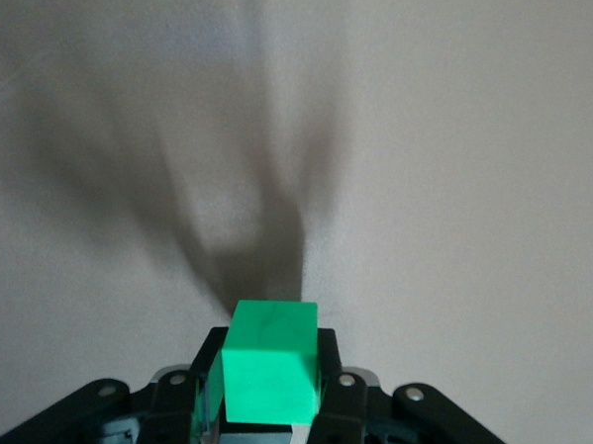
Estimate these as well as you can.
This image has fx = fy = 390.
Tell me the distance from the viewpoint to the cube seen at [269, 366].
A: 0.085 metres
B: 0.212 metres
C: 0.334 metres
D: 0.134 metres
D
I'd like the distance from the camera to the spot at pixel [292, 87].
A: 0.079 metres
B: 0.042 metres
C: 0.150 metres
C
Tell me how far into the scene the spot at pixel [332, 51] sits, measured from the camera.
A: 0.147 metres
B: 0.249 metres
A
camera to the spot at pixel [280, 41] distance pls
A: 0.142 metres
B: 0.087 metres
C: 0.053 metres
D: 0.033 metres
A
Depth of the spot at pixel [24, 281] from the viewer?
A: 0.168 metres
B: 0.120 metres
A
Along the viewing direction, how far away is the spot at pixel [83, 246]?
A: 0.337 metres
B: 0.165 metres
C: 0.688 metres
B
